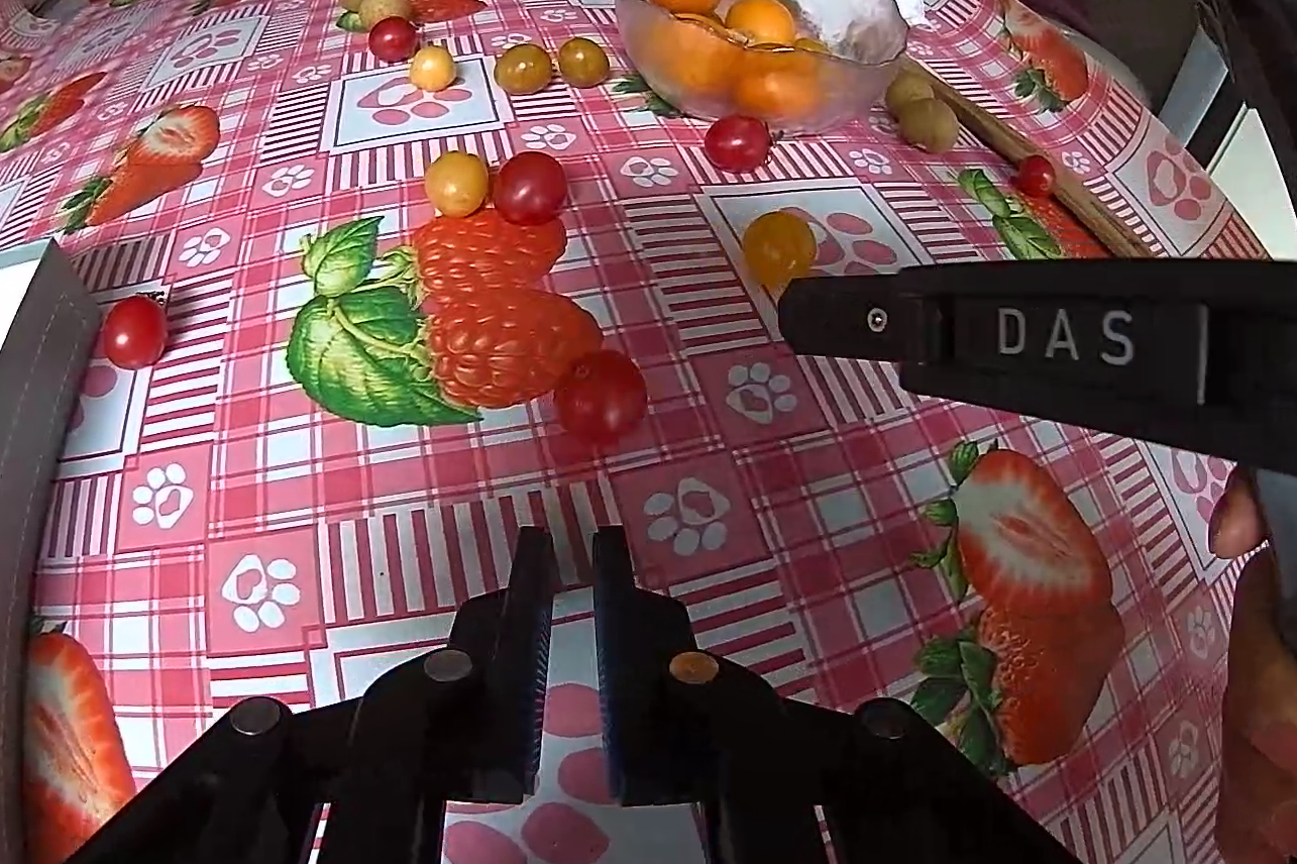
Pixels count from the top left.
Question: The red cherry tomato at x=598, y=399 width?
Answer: 2.1 cm

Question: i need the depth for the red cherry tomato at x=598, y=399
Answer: 13.7 cm

